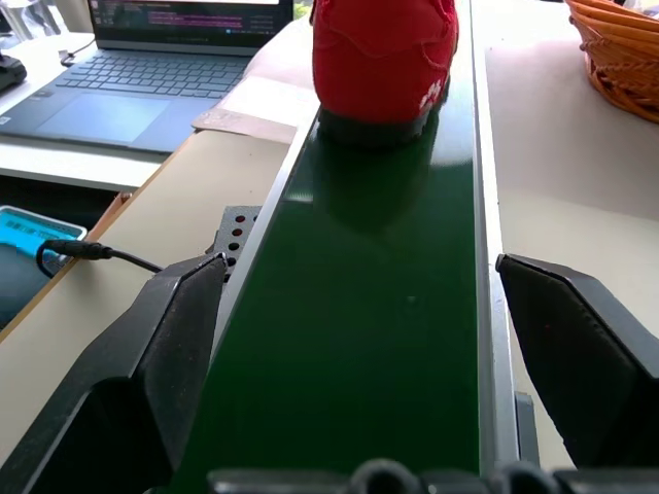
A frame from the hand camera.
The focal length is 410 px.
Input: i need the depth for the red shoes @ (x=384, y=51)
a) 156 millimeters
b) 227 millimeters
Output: a
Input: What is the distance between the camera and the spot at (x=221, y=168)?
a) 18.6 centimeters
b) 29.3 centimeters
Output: b
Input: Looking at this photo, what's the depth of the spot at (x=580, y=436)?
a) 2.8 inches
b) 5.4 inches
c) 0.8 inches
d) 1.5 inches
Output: a
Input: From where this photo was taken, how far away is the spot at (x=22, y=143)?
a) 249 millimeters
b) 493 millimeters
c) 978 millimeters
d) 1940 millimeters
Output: b
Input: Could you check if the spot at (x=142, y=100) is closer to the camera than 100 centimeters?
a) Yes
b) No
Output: a
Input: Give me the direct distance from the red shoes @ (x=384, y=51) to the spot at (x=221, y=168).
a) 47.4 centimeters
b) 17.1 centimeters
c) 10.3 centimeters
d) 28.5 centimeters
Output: b
